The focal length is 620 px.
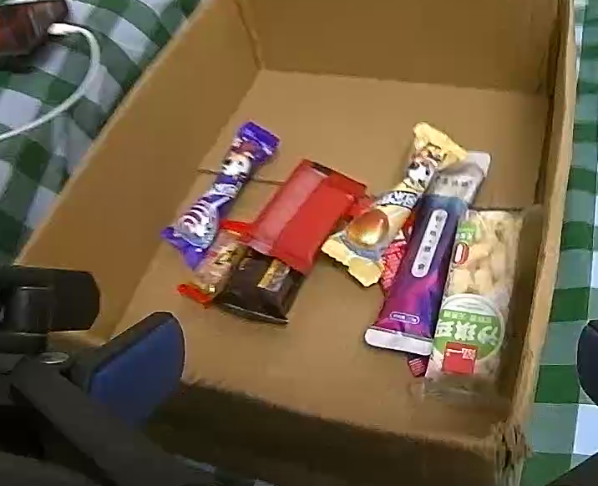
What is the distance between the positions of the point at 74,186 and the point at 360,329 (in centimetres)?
19.1

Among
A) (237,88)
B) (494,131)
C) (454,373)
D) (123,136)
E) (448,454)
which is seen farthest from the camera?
(237,88)

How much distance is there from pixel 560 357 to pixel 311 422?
0.181m

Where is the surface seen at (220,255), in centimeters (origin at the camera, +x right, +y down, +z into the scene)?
(-5.1, 0.8, 40.9)

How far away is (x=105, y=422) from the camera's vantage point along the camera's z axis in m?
0.078

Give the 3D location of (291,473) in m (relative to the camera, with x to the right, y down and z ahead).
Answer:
(-0.006, 0.124, 0.321)

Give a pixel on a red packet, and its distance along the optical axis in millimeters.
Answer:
[305,222], 398 millimeters

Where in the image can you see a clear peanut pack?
[476,293]

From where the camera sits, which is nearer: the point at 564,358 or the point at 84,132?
the point at 564,358

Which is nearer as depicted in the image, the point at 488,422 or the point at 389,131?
the point at 488,422

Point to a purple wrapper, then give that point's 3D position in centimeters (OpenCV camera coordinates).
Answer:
(221,197), at (-5.4, -3.1, 43.3)

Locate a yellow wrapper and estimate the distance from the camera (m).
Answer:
(397, 210), 0.377 m

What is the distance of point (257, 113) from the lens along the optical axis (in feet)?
1.682

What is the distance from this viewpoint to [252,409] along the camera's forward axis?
260 mm

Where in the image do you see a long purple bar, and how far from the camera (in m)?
(426, 268), 0.358 m

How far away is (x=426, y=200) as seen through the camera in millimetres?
392

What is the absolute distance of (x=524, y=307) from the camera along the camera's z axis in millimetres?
319

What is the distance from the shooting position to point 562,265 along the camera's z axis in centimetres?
38.8

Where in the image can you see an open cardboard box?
[559, 84]

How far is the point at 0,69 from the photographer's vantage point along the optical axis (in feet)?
1.381

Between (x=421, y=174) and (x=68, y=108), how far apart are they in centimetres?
26.0

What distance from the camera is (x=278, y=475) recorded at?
33.4 cm

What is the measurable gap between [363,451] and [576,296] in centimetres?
19.7
